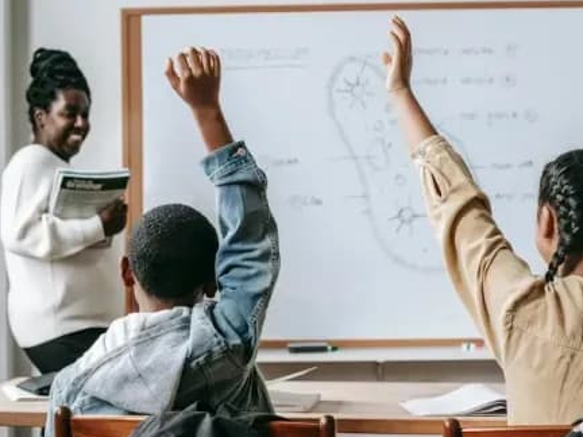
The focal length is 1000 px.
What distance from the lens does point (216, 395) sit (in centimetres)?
151

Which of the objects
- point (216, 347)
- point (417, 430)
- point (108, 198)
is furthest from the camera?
point (108, 198)

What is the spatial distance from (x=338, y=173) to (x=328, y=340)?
542mm

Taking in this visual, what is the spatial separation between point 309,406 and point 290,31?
160 cm

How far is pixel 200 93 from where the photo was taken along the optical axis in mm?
1497

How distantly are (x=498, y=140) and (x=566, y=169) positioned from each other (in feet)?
5.74

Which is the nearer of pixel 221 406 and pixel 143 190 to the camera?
pixel 221 406

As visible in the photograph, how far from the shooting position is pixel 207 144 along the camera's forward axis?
1514 mm

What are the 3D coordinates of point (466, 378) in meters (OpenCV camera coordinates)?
(0.57, 0.52, 3.23)

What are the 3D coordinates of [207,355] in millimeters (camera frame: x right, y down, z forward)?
(-122, 199, 1454)

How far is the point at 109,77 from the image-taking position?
331 centimetres

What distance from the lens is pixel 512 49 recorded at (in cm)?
322

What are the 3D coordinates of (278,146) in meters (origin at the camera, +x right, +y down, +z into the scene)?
(-0.04, -0.23, 3.26)

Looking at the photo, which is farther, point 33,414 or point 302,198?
point 302,198

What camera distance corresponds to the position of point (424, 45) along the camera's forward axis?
10.6 ft

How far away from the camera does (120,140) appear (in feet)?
10.8

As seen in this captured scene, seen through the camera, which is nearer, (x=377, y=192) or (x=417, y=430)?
(x=417, y=430)

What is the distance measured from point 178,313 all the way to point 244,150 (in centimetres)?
26

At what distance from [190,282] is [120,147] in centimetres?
182

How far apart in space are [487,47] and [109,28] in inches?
48.5

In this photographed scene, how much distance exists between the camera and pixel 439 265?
127 inches

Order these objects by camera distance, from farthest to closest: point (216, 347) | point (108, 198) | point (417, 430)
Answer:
1. point (108, 198)
2. point (417, 430)
3. point (216, 347)

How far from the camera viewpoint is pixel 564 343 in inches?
54.1
